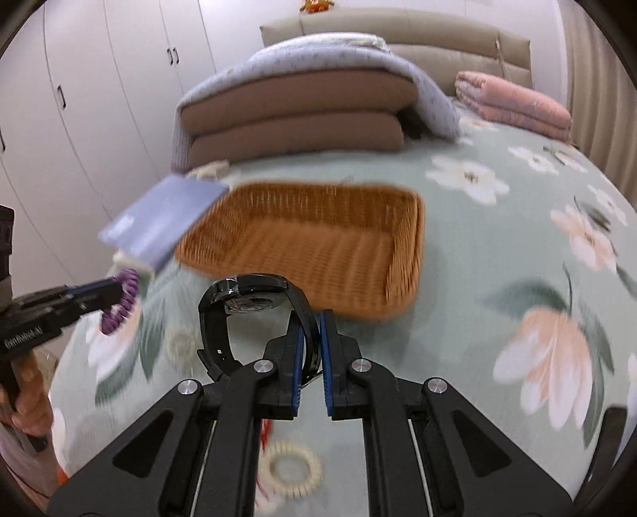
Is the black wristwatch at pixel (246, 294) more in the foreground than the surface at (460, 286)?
yep
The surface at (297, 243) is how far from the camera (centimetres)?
Its depth is about 33.8 cm.
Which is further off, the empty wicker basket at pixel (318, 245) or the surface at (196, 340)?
The empty wicker basket at pixel (318, 245), I'd say.
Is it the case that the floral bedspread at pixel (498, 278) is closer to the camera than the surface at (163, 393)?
nope
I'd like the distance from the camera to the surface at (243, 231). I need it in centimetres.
It's 38.2 cm away.
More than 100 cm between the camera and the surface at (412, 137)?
nope
